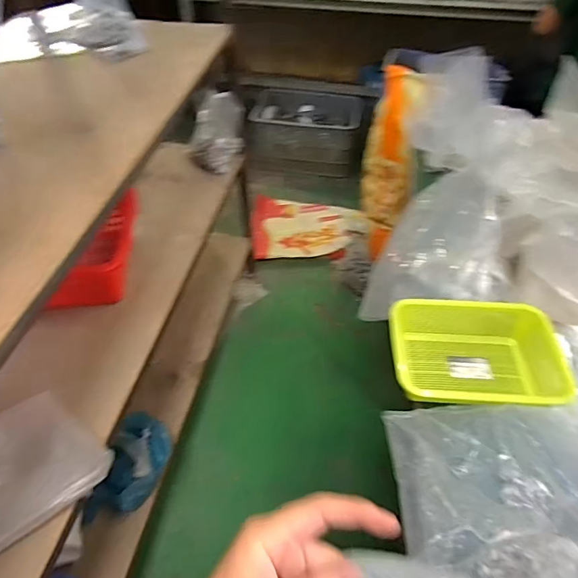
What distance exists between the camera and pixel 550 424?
64.8cm

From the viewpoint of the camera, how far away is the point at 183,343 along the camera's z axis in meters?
1.445

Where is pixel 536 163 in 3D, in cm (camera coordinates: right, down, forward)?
(55.8, -28.3, 102.1)

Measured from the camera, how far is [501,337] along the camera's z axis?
811mm

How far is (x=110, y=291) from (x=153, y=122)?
387 mm

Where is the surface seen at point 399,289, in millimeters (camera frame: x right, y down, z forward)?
(226, 1, 919)

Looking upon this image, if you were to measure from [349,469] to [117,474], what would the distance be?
0.664 meters

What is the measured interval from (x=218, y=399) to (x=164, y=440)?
0.308 metres

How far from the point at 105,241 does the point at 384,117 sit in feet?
3.440

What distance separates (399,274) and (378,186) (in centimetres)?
80.7

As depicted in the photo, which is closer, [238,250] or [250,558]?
[250,558]

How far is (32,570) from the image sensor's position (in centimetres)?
67.4

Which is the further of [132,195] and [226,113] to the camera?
[226,113]

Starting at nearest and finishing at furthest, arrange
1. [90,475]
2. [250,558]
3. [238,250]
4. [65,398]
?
[250,558]
[90,475]
[65,398]
[238,250]

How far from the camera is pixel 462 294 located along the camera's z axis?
83.2 centimetres

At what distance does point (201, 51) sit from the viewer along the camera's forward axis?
3.448 feet

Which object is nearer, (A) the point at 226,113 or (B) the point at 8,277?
(B) the point at 8,277

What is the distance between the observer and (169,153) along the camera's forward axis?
137.4 centimetres

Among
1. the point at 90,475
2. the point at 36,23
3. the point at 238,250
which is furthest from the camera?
the point at 238,250

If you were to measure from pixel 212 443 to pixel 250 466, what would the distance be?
13.9cm

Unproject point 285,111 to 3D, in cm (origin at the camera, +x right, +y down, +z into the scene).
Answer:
(-2.1, -100.9, 254.5)

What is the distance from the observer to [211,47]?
3.463ft

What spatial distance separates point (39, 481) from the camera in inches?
28.91
